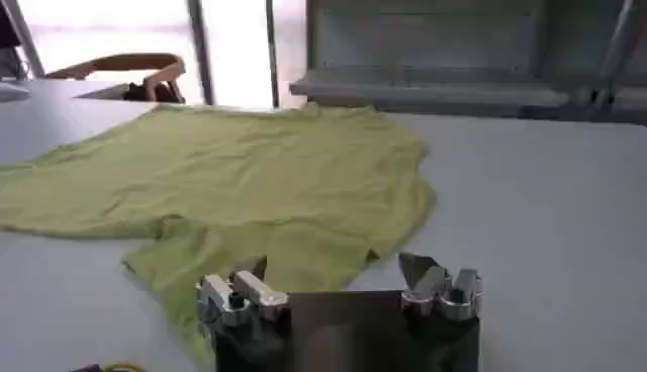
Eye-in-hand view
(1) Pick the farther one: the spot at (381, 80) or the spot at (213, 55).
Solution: The spot at (213, 55) is the more distant one.
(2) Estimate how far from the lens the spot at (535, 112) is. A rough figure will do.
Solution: It's roughly 1.4 m from the lens.
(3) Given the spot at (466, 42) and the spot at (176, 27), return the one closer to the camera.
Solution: It looks like the spot at (466, 42) is nearer.
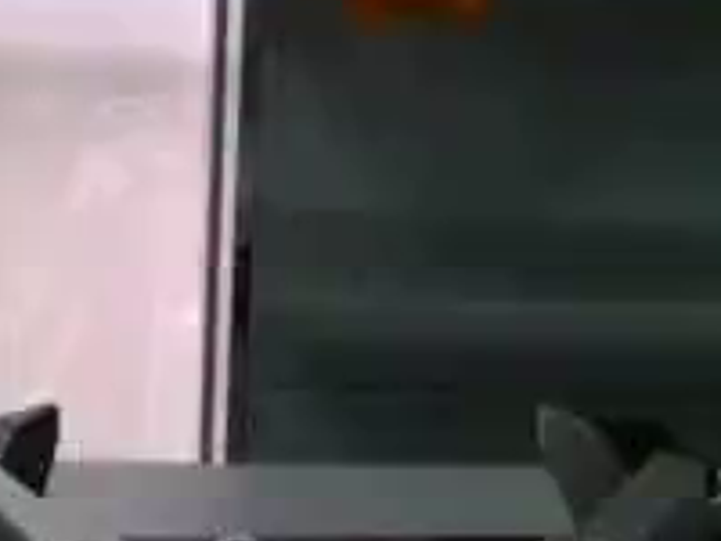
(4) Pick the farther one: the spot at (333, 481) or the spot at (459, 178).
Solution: The spot at (459, 178) is the more distant one.
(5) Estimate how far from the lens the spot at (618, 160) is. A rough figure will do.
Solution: It's roughly 1.6 m from the lens.
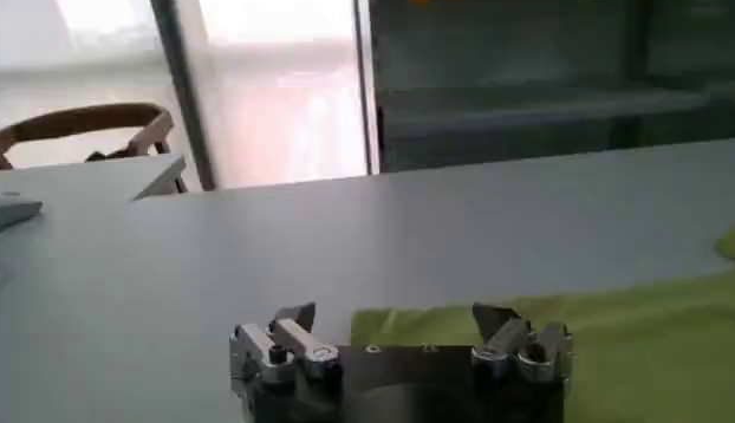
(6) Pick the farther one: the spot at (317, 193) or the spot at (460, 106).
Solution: The spot at (460, 106) is the more distant one.
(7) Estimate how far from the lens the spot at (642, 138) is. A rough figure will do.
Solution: It's roughly 1.4 m from the lens.
